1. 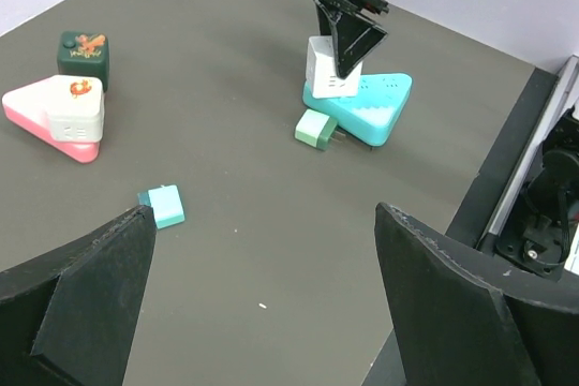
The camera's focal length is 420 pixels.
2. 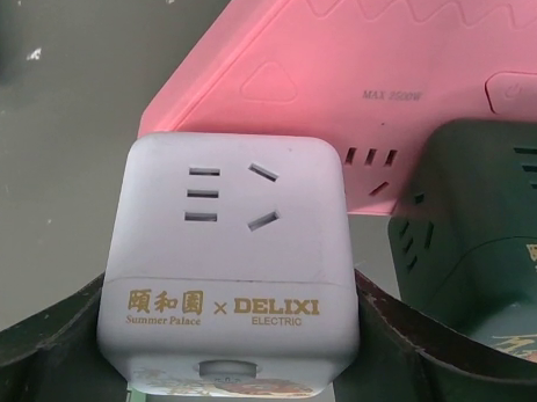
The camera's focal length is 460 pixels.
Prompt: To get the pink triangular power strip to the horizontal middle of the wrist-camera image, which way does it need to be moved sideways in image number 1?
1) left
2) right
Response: 2

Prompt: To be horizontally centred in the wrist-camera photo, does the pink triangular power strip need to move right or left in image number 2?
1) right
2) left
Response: 2

